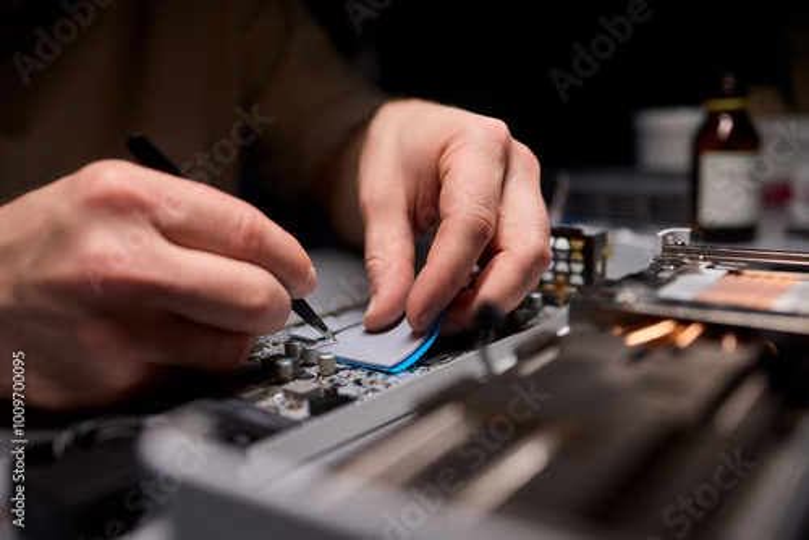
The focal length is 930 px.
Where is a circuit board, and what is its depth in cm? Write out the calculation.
Pixel: (343, 377)
Endpoints: (233, 393), (567, 309)
Size in pixels = √((567 - 233)² + (393 - 309)²) = 344 px
Physical size ≈ 12.9 cm
Depth = focal length × physical size / size in pixels = 930 × 12.9 / 344 = 34.9 cm
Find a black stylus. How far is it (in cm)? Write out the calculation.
Pixel: (170, 168)
Endpoints: (131, 135), (334, 338)
Size in pixels = √((334 - 131)² + (338 - 135)²) = 287 px
Physical size ≈ 12.4 cm
Depth = focal length × physical size / size in pixels = 930 × 12.4 / 287 = 40.2 cm
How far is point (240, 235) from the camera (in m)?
0.347
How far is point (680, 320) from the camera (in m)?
0.344
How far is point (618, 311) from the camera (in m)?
0.351
